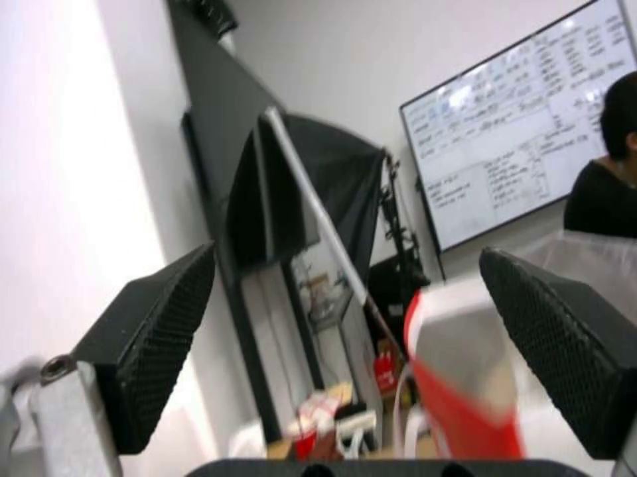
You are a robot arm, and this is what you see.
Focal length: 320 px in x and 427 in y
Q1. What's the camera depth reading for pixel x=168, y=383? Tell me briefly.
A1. Depth: 9.1 centimetres.

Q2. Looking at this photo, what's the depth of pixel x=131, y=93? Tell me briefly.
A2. Approximately 98.9 centimetres.

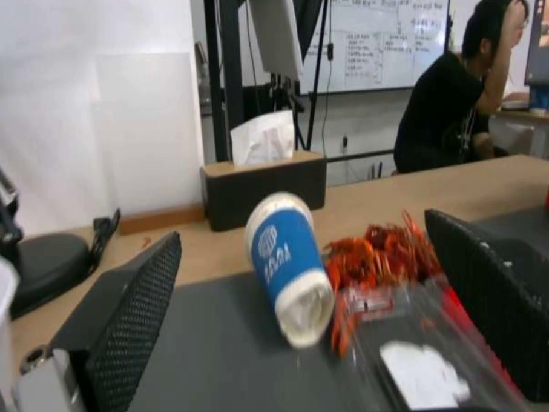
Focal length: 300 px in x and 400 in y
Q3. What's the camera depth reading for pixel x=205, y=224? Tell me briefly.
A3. Depth: 54.9 centimetres.

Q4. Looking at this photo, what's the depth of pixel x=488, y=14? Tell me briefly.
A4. Approximately 147.6 centimetres.

